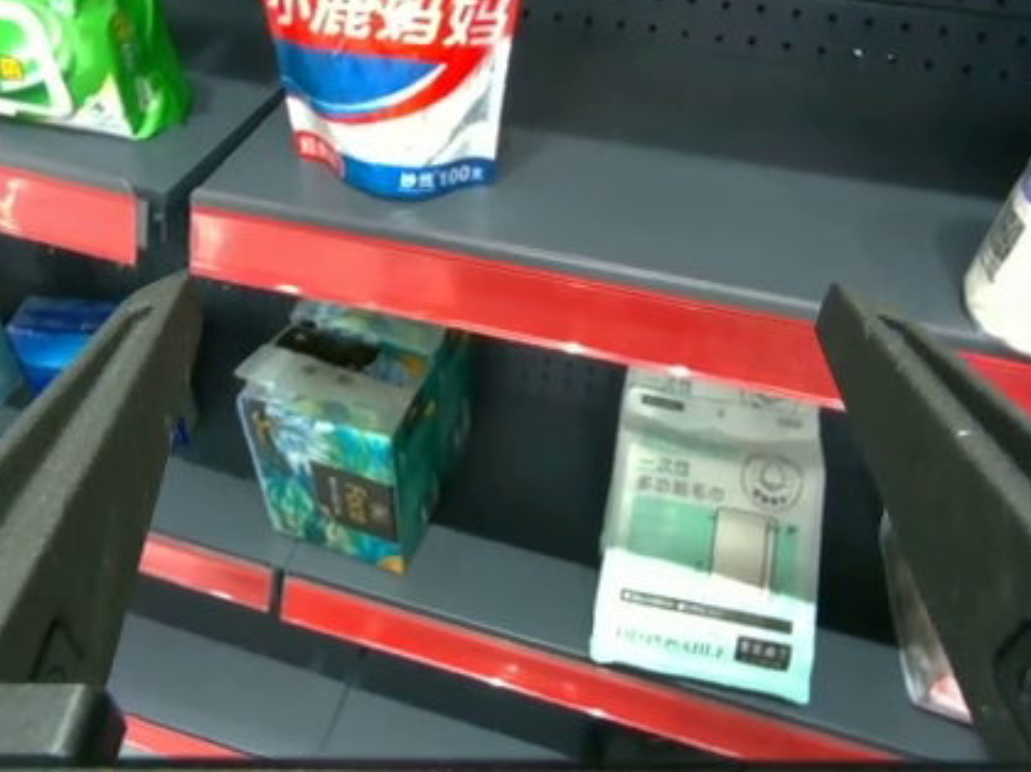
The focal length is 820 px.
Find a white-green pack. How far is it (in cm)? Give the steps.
Pixel: (704, 615)
Edge pixels: (607, 521), (817, 549)
Span in the image = √((817 − 607)² + (549 − 521)²) = 212 px
Physical span ≈ 16.5 cm
Depth = focal length × physical span ÷ span in the image = 820 × 16.5 ÷ 212 = 63.8 cm
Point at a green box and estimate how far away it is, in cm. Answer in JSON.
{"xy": [8, 20], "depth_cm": 43.1}
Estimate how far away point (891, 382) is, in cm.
11.0
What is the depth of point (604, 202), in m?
0.443
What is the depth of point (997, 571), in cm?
8.6
